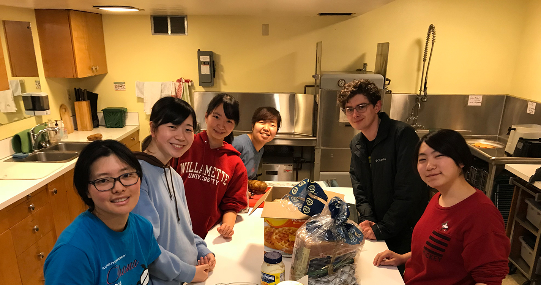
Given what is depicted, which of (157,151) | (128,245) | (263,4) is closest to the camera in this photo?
(128,245)

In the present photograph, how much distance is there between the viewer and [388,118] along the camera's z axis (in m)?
1.68

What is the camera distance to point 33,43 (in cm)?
304

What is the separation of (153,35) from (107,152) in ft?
10.4

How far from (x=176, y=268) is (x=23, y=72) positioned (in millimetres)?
2797

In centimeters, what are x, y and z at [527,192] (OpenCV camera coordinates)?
(192, 37, 239)

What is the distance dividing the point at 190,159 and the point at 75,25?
8.17ft

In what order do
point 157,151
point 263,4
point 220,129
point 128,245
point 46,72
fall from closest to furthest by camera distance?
point 128,245
point 157,151
point 220,129
point 263,4
point 46,72

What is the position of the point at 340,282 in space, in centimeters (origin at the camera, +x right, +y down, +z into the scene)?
(24, 48, 110)

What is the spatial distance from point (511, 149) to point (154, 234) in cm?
328

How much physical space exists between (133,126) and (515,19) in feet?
14.8

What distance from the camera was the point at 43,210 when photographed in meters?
2.30

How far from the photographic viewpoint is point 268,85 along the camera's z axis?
3.82 m

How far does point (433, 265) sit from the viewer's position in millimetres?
1216

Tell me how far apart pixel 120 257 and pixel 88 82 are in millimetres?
3480

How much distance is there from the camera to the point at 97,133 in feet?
11.4

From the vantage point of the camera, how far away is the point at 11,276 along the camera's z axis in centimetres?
199

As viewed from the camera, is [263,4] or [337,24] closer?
[263,4]

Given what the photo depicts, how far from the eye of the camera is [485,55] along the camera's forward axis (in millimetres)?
3641

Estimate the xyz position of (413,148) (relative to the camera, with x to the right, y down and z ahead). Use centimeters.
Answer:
(71, 3, 159)

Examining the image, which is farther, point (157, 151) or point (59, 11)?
point (59, 11)

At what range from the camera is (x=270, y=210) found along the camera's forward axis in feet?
4.15
